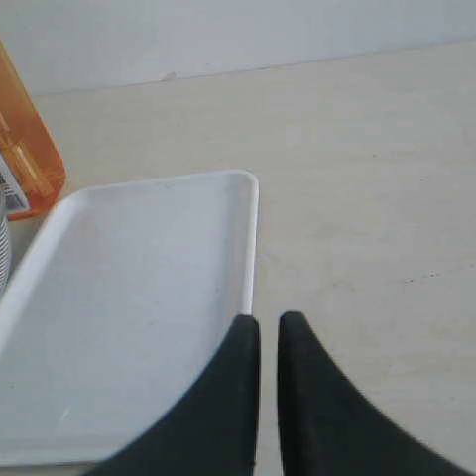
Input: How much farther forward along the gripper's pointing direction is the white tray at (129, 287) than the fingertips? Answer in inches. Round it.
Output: approx. 9 inches
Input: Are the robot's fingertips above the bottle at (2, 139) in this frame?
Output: no
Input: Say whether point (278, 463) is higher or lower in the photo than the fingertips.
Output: lower
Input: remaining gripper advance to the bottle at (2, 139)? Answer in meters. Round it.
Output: approx. 0.32 meters
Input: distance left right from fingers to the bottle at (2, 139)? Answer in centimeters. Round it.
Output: left: 22 centimeters
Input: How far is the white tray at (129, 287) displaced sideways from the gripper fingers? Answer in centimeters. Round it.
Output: left: 11 centimeters
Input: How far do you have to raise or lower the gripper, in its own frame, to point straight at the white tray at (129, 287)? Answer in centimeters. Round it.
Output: down: 11 centimeters
